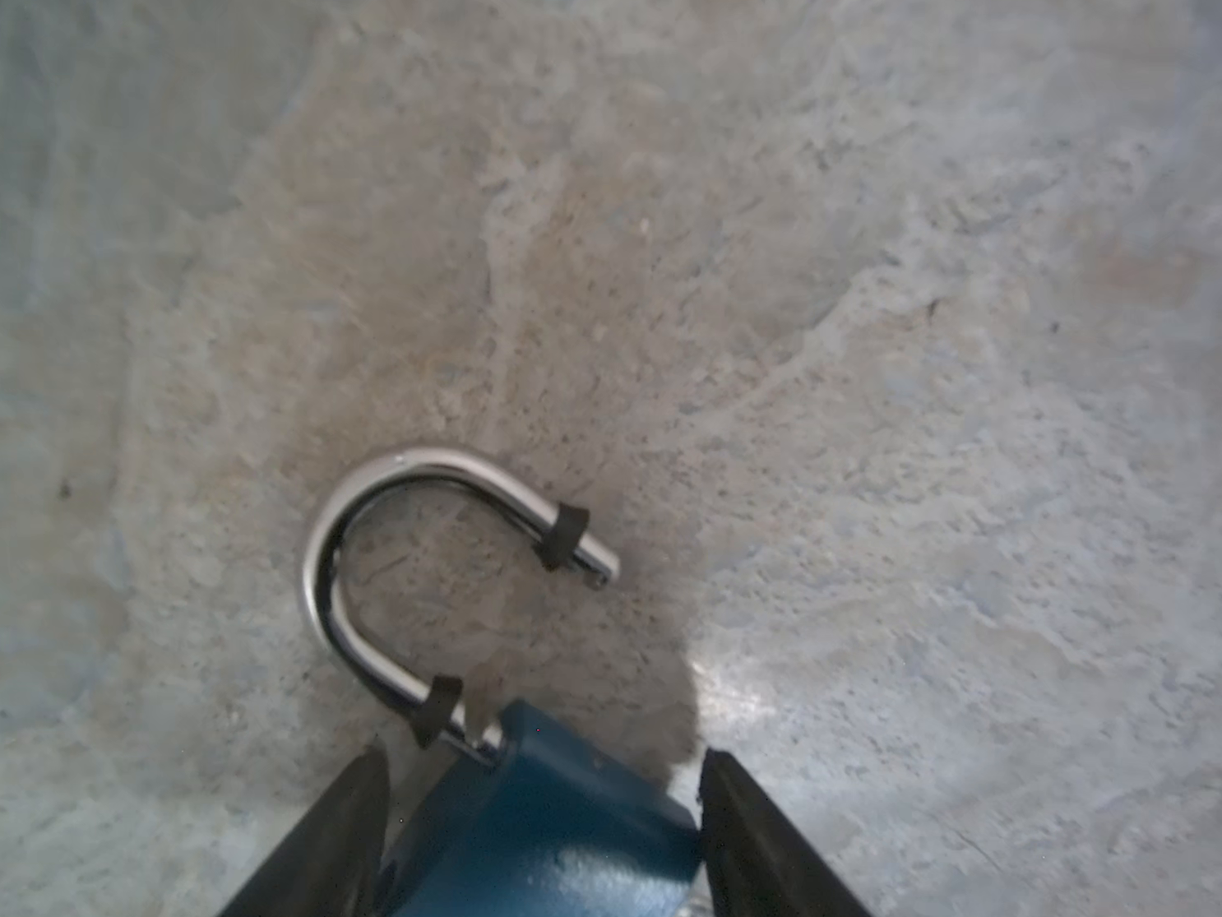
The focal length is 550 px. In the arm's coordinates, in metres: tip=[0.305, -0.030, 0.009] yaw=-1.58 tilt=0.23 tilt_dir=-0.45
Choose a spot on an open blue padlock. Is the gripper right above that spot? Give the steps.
Open blue padlock: at (550, 847)
Where the gripper would land: (537, 785)
Error right in the picture ~ 0.000 m
Error up in the picture ~ 0.002 m
Picture right, in the arm's axes = (cos(yaw), sin(yaw)) = (cos(-1.58), sin(-1.58)) = (-0.009, -1.000)
Picture up, in the arm's axes = (-sin(yaw), cos(yaw)) = (1.000, -0.009)
Move = error right * picture right + error up * picture up = 0.000 * (-0.009, -1.000) + 0.002 * (1.000, -0.009) = (0.002, 0.000) m
Target = tip + move = (0.305, -0.030) + (0.002, 0.000) = (0.307, -0.030) m
Length of the move = sqrt(0.002**2 + 0.000**2) = 0.002 m
Lined up (within 0.02 m)? 0.002 < 0.02, so yes
